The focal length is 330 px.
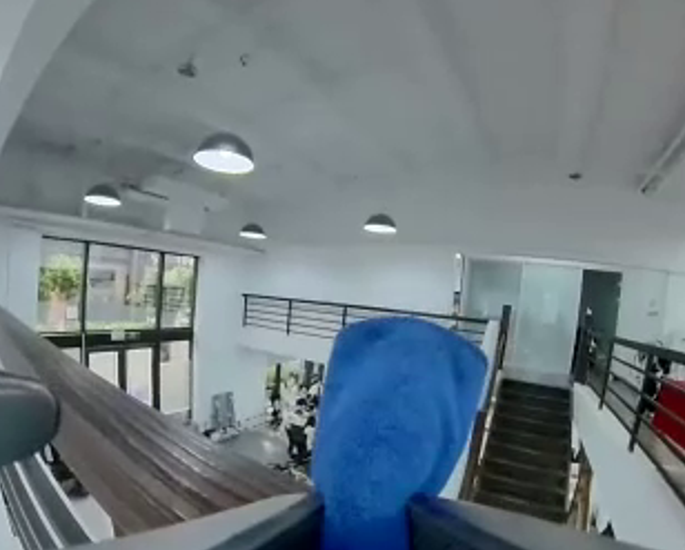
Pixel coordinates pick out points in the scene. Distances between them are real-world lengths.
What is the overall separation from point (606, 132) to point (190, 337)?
876.6 cm

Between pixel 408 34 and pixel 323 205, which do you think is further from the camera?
pixel 323 205

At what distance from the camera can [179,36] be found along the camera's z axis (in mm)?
2919

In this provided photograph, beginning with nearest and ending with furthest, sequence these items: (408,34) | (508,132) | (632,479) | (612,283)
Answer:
(632,479), (408,34), (508,132), (612,283)

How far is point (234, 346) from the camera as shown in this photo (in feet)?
27.825

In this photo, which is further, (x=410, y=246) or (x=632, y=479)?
(x=410, y=246)

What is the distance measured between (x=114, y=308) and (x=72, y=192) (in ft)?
7.825

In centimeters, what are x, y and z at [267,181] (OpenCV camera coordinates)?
(-146.7, -185.8, 659.3)

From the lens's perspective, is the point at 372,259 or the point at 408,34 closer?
the point at 408,34

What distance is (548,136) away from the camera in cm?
410.3

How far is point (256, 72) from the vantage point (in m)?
3.601

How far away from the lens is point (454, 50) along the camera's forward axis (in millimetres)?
3052

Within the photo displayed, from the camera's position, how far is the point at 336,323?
720.9cm

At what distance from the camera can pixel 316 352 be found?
23.894ft

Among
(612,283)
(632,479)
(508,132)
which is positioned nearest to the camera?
(632,479)

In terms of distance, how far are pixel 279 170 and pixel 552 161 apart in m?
4.686

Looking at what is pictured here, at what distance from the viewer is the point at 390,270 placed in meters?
6.828

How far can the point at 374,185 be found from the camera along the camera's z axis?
21.942 feet

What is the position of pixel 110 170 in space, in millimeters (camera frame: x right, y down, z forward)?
(-4224, -2010, 5516)

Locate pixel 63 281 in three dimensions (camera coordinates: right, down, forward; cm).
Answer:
(-529.8, -4.3, 544.7)

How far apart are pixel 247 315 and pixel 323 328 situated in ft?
7.898

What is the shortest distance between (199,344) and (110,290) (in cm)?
238.9

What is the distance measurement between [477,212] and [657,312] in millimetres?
3644
